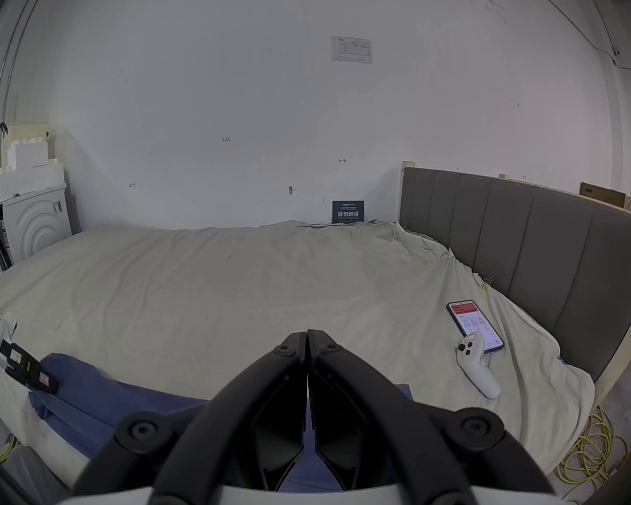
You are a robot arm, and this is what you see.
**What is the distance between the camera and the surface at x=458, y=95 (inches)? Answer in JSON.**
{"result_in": 40.4}

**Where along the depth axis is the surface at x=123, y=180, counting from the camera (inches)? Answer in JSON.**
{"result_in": 42.0}

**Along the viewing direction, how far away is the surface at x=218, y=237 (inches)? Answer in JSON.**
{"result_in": 38.9}

